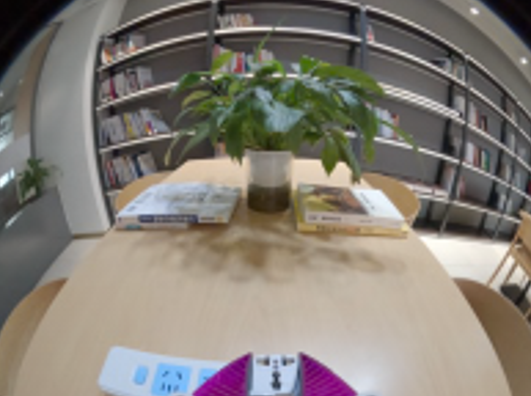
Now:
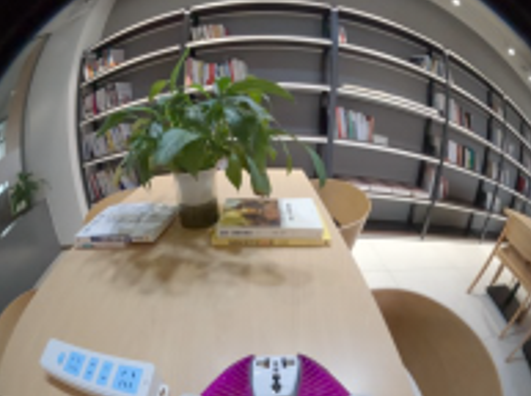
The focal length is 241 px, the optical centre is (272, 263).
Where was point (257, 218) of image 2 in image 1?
[341, 205]
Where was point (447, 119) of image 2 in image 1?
[466, 121]
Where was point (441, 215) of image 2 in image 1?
[458, 214]
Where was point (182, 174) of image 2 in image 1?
[263, 152]
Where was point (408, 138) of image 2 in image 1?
[429, 137]
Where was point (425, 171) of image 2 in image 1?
[444, 170]
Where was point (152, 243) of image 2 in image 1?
[225, 225]
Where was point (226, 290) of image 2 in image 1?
[334, 276]
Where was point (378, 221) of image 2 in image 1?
hidden
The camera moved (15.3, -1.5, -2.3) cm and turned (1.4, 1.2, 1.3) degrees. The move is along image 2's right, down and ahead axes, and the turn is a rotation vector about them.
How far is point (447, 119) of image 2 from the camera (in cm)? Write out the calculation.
Match in image 1: (466, 121)
Lens distortion: too large to triangulate
Estimated depth ≈ 132.6 cm
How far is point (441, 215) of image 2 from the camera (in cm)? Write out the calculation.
Match in image 1: (458, 214)
Lens distortion: too large to triangulate
Estimated depth ≈ 222.6 cm
